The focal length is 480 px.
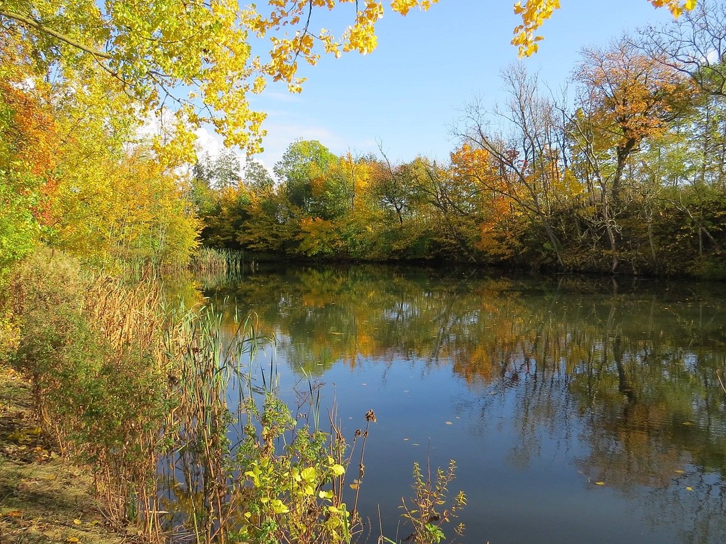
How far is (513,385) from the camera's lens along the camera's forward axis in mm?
7148

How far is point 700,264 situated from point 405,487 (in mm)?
18155

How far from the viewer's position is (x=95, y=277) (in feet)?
26.1

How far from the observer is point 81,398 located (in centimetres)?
280

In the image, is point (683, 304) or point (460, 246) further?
point (460, 246)

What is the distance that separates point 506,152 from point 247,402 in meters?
24.2

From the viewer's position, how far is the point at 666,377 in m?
7.29

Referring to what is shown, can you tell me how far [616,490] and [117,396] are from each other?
13.2ft

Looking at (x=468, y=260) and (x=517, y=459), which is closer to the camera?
(x=517, y=459)

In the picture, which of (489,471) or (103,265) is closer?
(489,471)

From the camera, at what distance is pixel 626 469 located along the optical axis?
4587mm

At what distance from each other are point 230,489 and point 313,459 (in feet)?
3.09

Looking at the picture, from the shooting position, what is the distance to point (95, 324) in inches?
158

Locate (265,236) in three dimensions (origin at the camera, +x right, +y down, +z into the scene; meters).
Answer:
(-7.81, -2.85, 38.56)

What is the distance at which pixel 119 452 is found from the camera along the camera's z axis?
3000 millimetres

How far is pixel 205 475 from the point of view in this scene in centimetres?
285

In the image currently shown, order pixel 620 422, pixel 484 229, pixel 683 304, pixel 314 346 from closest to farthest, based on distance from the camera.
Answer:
1. pixel 620 422
2. pixel 314 346
3. pixel 683 304
4. pixel 484 229

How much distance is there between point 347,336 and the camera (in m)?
10.5

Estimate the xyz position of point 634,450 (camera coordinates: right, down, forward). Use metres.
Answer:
(2.70, 1.78, 4.95)

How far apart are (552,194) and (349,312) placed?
13.9 meters

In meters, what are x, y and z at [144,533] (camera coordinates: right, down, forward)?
(-1.32, 1.58, 2.95)

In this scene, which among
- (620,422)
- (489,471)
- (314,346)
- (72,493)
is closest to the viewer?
(72,493)

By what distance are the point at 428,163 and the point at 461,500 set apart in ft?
94.9
